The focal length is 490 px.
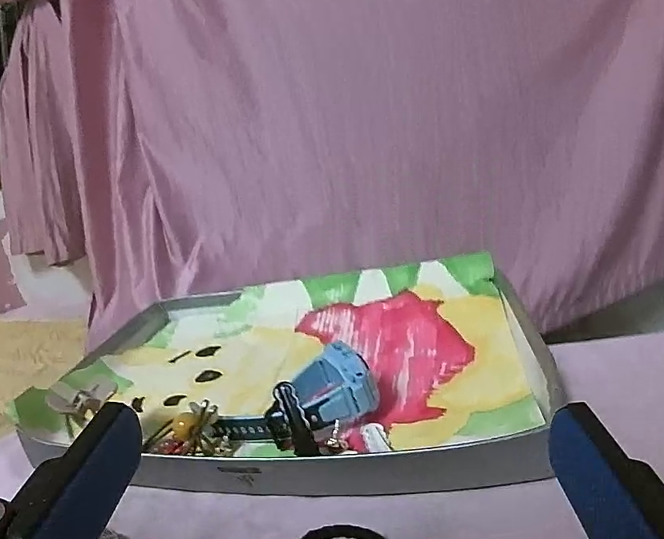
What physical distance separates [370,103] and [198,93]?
38.9cm

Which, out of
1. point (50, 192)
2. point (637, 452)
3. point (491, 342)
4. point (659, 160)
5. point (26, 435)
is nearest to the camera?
point (637, 452)

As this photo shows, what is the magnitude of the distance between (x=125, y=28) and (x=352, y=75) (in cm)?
56.3

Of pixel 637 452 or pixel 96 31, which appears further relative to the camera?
pixel 96 31

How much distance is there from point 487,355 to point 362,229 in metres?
0.741

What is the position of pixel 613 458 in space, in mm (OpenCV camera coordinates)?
(52, 35, 76)

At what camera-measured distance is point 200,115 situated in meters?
1.052

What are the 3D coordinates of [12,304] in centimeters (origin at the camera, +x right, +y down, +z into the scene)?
(-130.8, 14.3, 171.2)

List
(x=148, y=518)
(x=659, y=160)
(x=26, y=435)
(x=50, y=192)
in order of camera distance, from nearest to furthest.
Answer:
(x=148, y=518) → (x=26, y=435) → (x=659, y=160) → (x=50, y=192)

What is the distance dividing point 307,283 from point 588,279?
0.766 m

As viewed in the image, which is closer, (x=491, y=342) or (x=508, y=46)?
(x=491, y=342)

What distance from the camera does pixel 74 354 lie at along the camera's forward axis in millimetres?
1285

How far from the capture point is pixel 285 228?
107.5 cm

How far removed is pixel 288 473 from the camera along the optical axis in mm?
233

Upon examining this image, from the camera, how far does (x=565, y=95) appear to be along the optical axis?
91.6 centimetres

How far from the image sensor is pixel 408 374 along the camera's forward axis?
1.125 feet

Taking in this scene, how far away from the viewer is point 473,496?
0.726ft

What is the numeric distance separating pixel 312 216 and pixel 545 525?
0.923m

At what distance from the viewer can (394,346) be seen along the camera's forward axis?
1.278 feet

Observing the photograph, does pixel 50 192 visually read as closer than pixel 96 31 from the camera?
No

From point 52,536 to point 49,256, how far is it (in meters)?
1.638

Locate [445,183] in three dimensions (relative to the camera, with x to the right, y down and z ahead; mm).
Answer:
(241, -183, 1019)

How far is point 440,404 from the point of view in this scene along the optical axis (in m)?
0.301
